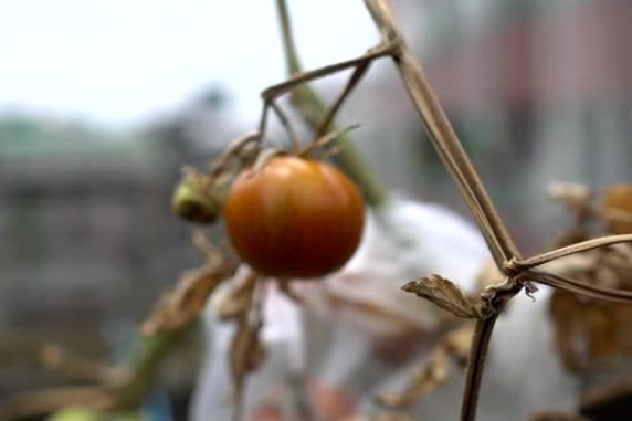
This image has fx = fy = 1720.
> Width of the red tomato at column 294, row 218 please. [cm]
4.0 cm
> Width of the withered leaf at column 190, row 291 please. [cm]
1.1 cm
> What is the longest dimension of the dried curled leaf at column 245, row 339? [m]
0.045 m
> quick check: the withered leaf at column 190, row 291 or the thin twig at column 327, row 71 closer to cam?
the thin twig
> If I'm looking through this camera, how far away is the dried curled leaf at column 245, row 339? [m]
0.550 m
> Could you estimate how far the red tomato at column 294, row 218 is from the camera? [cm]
48.0 cm
